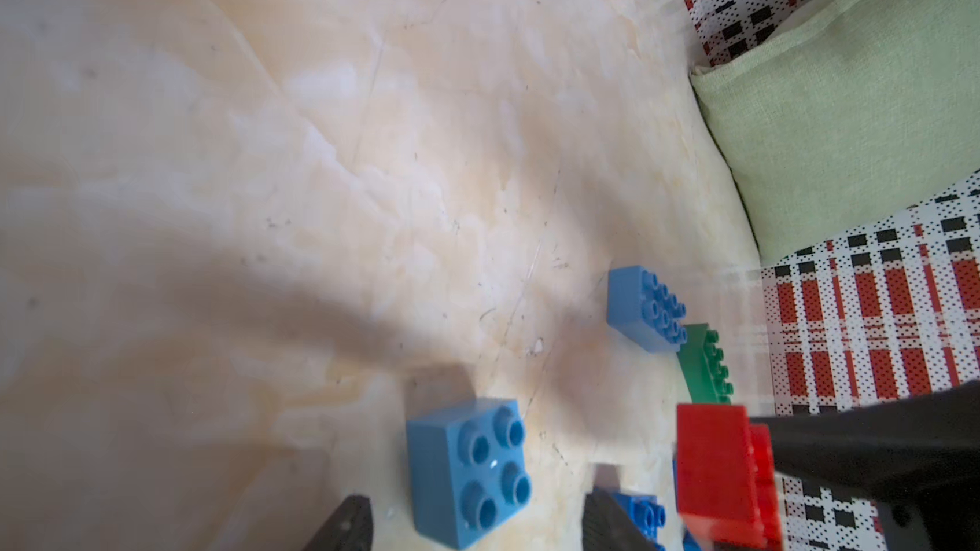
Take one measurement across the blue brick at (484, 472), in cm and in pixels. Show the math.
Real size ≈ 3.5 cm
Endpoints: (411, 480), (525, 468)
Size in pixels = sqrt((525 - 411)^2 + (480 - 468)^2) = 115 px
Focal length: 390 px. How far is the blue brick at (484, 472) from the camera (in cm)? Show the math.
Depth = focal length * real size / size in pixels = 390 * 3.5 / 115 = 11.9 cm
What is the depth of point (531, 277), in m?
0.176
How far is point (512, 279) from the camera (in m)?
0.166
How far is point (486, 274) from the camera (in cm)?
15.5
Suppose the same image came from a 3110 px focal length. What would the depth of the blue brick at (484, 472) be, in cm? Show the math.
Depth = focal length * real size / size in pixels = 3110 * 3.5 / 115 = 94.7 cm
